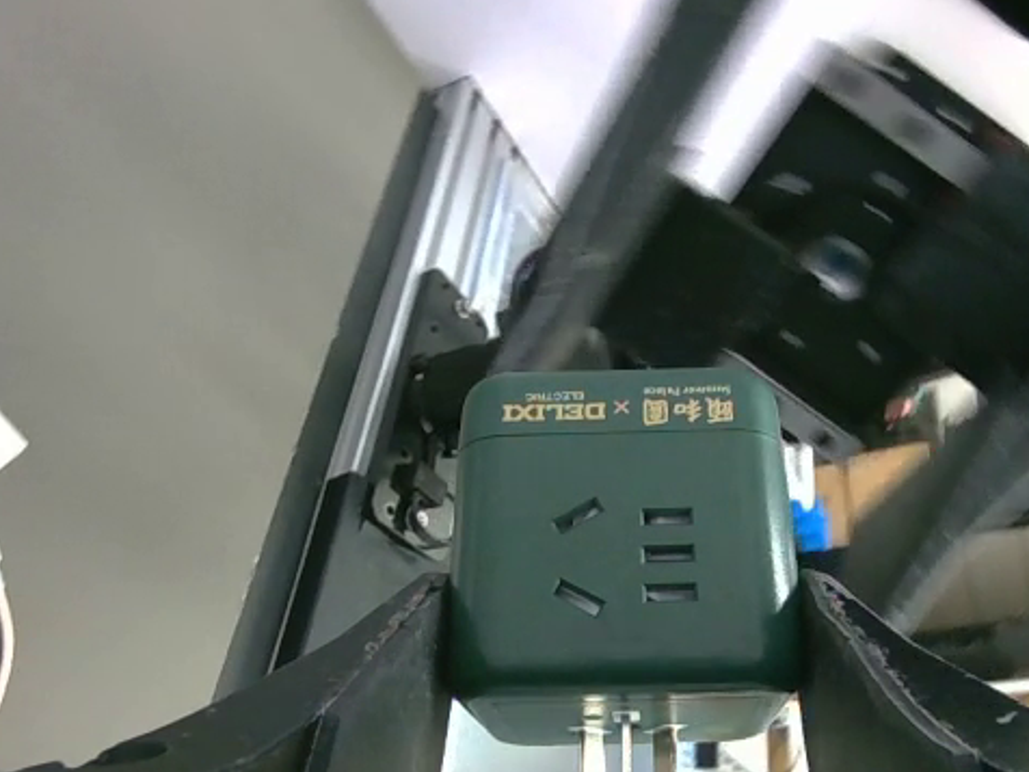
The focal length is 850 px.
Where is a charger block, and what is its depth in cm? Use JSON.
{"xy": [623, 535], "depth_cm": 13.3}
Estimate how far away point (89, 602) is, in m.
0.324
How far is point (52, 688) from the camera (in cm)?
30.6
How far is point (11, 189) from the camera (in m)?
0.326
